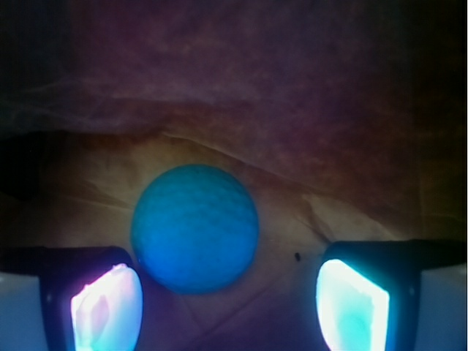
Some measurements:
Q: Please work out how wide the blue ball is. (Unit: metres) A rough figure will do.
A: 0.04 m.
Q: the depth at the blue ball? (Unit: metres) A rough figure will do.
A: 0.07 m.
